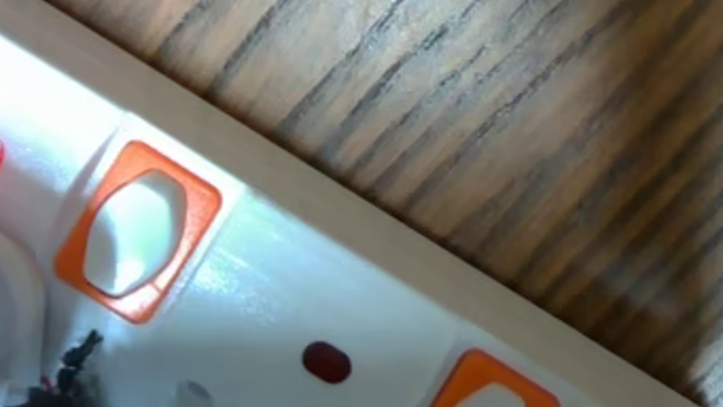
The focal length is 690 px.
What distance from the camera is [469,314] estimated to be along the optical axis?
9.4cm

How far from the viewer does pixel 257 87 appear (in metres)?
0.109

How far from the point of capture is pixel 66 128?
0.311 ft

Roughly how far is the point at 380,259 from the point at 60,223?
4.2 cm

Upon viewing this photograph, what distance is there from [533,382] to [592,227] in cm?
2.6

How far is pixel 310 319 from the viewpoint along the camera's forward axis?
0.305 feet

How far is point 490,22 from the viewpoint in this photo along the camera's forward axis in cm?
9.7

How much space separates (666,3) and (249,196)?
2.48 inches

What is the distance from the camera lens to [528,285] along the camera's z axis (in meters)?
0.109

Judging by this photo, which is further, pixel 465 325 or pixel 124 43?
pixel 124 43

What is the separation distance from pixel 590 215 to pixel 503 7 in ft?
0.112

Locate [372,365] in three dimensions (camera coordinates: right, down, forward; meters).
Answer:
(0.002, 0.021, 0.093)

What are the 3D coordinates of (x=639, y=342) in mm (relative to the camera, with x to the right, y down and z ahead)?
(45, 22, 108)

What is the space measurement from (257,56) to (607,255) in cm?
6.2

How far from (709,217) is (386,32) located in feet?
0.182

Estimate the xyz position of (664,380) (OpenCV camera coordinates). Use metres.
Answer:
(0.050, 0.029, 0.109)

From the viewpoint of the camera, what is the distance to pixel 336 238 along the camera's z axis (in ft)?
0.310

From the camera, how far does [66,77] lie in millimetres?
95

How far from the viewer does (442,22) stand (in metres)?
0.099
